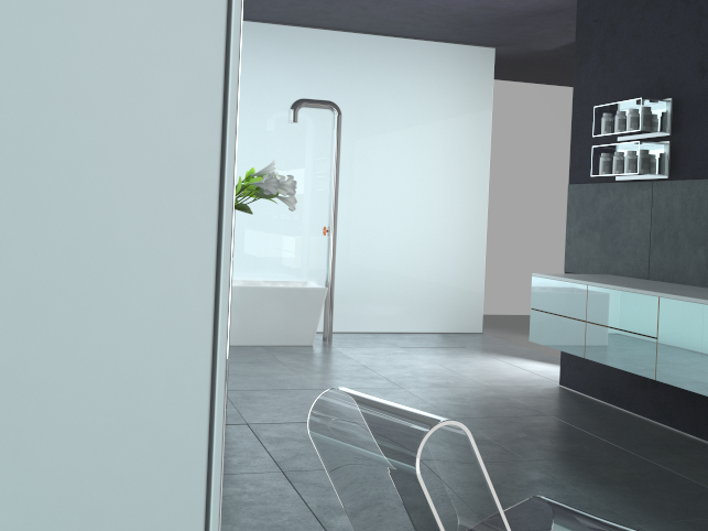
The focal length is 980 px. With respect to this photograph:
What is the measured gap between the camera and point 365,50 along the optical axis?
481 inches

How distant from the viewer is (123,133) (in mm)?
1539

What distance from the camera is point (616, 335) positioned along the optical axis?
658 cm

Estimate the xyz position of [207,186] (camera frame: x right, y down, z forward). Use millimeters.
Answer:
(-233, -126, 1578)

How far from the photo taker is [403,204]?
40.9ft

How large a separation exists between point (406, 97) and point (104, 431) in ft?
36.6

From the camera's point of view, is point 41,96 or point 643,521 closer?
point 41,96

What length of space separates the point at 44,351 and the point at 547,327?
6.38m

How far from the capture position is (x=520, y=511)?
3980 mm

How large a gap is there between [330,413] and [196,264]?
1859mm

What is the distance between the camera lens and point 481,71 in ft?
41.5

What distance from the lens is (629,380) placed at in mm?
7784

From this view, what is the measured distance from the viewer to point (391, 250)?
12473 mm

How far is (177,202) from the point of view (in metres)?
1.57

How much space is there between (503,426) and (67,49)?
5.97m

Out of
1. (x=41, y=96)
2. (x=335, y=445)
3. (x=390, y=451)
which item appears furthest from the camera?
(x=335, y=445)

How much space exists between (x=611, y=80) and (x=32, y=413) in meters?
7.36

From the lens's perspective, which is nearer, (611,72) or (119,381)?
(119,381)

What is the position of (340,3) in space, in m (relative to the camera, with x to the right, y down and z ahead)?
(-0.14, -2.86, 10.60)

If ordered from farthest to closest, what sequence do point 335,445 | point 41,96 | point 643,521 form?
point 643,521, point 335,445, point 41,96

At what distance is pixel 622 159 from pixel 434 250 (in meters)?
5.14

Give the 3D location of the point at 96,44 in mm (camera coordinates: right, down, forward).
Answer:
(-395, -340, 1519)

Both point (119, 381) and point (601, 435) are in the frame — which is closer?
point (119, 381)
